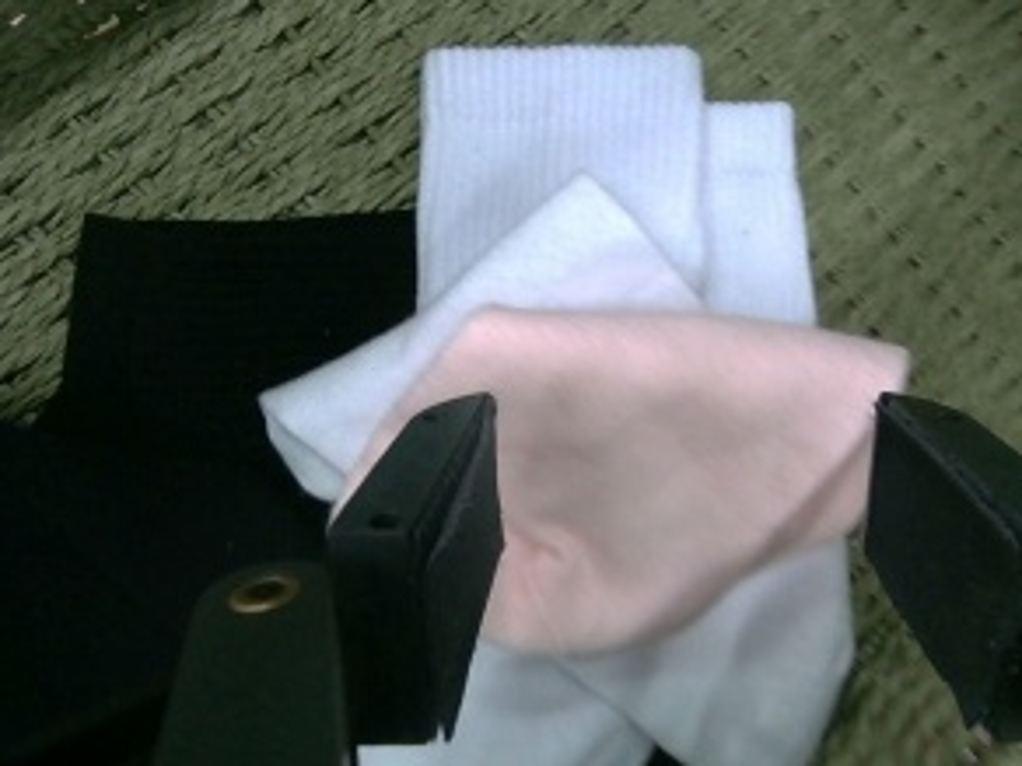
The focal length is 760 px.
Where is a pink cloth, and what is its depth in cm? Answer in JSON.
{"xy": [687, 421], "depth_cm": 14.7}
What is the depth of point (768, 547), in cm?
16.5
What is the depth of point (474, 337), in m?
0.140
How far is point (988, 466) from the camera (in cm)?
8.1
